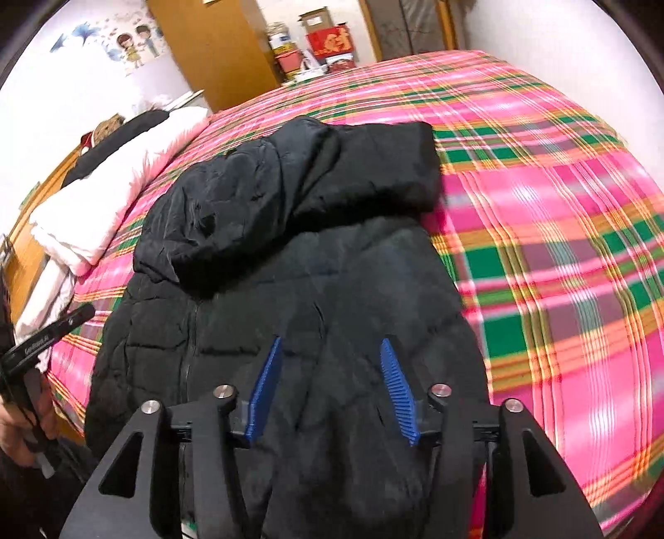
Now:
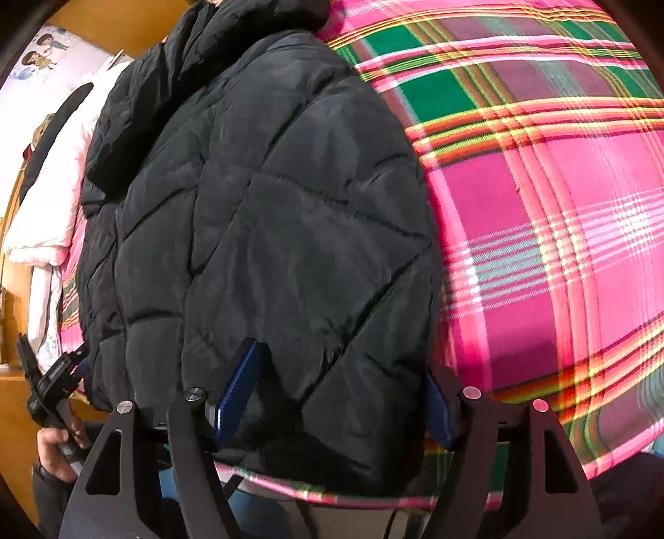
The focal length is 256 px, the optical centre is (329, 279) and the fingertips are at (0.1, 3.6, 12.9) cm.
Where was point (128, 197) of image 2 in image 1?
[212, 309]
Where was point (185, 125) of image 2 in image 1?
[300, 281]
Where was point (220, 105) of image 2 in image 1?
[344, 282]
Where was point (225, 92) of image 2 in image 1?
[347, 267]
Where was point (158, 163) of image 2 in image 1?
[261, 301]
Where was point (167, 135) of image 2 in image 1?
[273, 271]
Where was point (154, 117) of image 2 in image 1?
[263, 246]
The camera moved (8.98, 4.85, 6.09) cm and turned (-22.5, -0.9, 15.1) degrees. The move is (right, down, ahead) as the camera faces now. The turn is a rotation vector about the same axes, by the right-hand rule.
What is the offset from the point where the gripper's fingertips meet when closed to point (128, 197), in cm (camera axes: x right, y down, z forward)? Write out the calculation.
In image 1: (212, 309)
Lens distortion: too large to triangulate
Depth by eye ≈ 20.3 cm
Right of the camera ≈ -21.8 cm
Down from the camera ≈ -8.9 cm
Offset = (right, down, depth) − fingertips = (-21.8, -8.9, 20.3) − (0.1, 3.6, 12.9) = (-21.9, -12.5, 7.4) cm
Between the fingers? no
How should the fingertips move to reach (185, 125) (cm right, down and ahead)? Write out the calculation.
In image 1: (300, 281)
Lens distortion: too large to triangulate
Depth by eye ≈ 17.0 cm
Right of the camera ≈ -12.8 cm
Down from the camera ≈ -13.6 cm
Offset = (right, down, depth) − fingertips = (-12.8, -13.6, 17.0) − (0.1, 3.6, 12.9) = (-12.9, -17.2, 4.1) cm
Between the fingers? no
